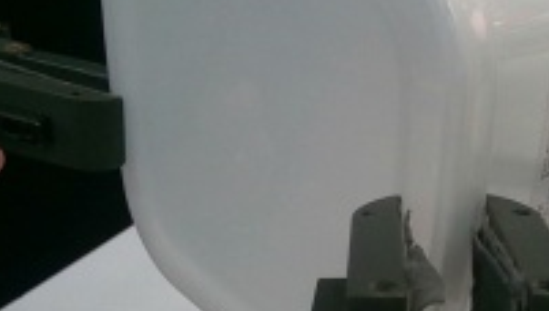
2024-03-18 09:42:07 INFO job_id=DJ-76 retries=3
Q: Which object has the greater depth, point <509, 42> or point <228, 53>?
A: Point <228, 53>, it's more distant.
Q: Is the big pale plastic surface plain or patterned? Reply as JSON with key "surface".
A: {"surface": "plain"}
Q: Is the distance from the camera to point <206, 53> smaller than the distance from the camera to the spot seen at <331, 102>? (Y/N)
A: N
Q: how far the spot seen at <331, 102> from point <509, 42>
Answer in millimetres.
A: They're about 42 mm apart.
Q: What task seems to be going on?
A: A gripper seems to be grasping a plastic item by its edge.
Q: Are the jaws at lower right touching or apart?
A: The jaws at lower right are apart, with the edge of the pale plastic between them.
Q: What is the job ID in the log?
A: DJ-76
